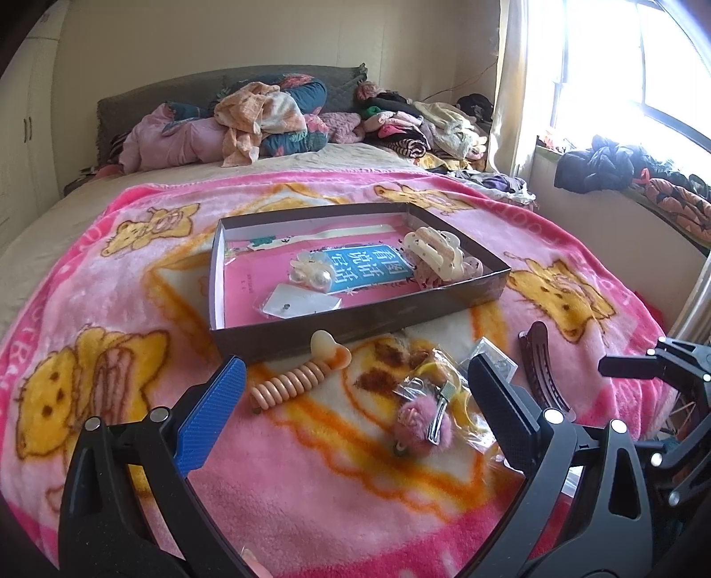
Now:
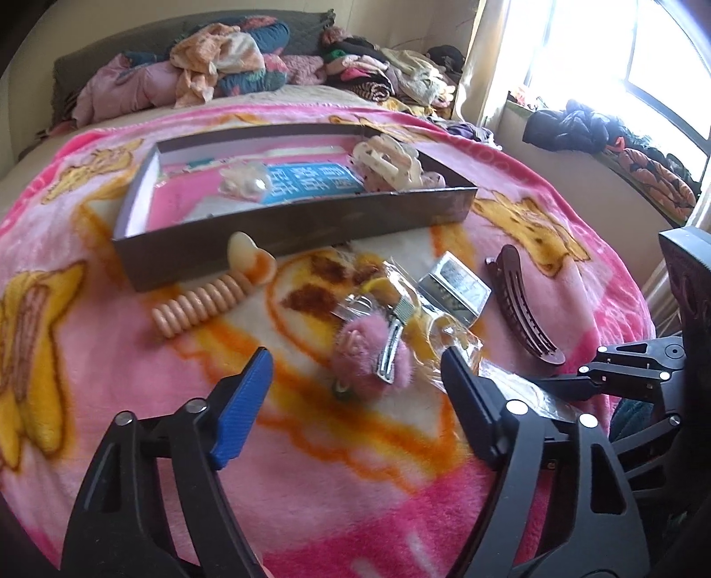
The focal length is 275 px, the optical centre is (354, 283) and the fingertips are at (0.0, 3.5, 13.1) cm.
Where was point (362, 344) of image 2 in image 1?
[418, 419]
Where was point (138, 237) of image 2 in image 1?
[234, 330]
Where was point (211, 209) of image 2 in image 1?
[286, 299]
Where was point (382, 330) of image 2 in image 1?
[432, 409]
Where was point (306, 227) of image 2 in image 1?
[370, 320]
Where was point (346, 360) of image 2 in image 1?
[406, 430]
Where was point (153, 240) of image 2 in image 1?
[247, 333]
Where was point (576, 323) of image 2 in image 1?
[593, 383]
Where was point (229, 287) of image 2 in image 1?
[314, 372]
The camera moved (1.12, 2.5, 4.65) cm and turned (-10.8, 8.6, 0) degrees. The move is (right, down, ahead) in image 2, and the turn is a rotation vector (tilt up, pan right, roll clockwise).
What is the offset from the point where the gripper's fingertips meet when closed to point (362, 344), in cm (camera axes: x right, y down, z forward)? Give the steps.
Match in image 1: (418, 419)
Lens distortion: too large to triangulate
Estimated depth ≈ 11.1 cm
Right of the camera = (x - centre x) * depth / focal length = (362 - 354) * 11.1 / 275 = 0.3 cm
Down from the camera = (y - centre y) * depth / focal length = (344 - 283) * 11.1 / 275 = 2.5 cm
Offset = (right, down, depth) - fingertips = (0.3, 2.5, 11.1) - (0.0, 3.5, 13.1) = (0.3, -1.0, -2.0) cm
Is that point where the fingertips would close? maybe
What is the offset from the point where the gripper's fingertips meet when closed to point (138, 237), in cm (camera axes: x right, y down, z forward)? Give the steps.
Match in image 1: (234, 330)
Lens distortion: too large to triangulate
Estimated depth ≈ 11.3 cm
Right of the camera ≈ -11.7 cm
Down from the camera ≈ -2.5 cm
Offset = (right, down, depth) - fingertips = (-11.7, -2.5, 11.3) - (0.0, 3.5, 13.1) = (-11.7, -6.0, -1.8) cm
Is that point where the fingertips would close? no
